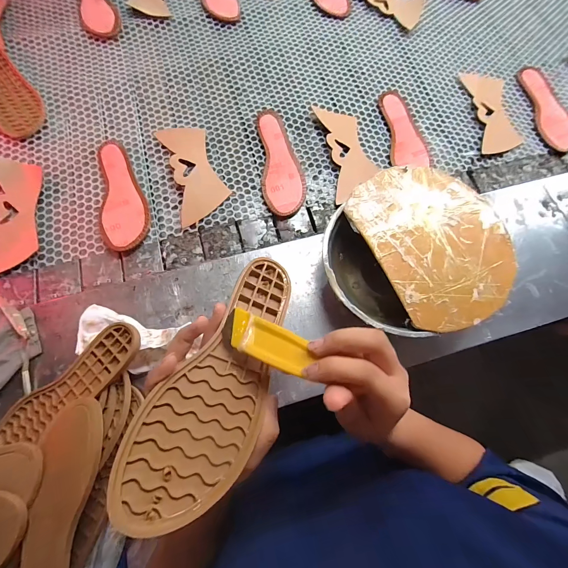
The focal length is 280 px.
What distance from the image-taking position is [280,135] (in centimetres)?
53.3

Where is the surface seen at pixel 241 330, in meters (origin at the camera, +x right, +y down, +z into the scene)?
(-0.036, 0.039, 0.241)

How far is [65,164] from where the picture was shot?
51.0 centimetres

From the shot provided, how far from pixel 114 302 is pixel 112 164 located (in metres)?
0.259

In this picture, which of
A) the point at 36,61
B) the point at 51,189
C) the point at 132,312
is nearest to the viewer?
the point at 132,312

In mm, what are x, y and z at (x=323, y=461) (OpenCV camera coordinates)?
(48, 220, 351)

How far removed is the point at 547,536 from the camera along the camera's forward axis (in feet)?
0.688

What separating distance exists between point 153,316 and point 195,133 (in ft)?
1.167

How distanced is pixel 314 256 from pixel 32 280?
44.9 centimetres

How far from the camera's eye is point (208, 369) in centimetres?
23.3

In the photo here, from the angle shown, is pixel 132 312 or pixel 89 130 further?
pixel 89 130

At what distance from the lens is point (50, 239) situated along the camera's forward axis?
470mm

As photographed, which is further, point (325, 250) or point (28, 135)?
point (28, 135)

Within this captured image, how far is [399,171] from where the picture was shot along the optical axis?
422 millimetres

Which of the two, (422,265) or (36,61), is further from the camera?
(36,61)

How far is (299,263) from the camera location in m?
0.451

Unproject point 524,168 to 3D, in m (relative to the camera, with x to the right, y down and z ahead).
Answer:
(0.469, -0.225, 0.553)

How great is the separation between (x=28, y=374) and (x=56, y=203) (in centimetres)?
28.7

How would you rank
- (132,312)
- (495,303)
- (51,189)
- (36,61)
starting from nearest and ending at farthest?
(495,303) < (132,312) < (51,189) < (36,61)

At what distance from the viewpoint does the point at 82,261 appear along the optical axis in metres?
0.465

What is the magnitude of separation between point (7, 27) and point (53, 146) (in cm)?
32.3

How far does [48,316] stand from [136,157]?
0.310 metres

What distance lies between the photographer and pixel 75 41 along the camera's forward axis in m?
0.589
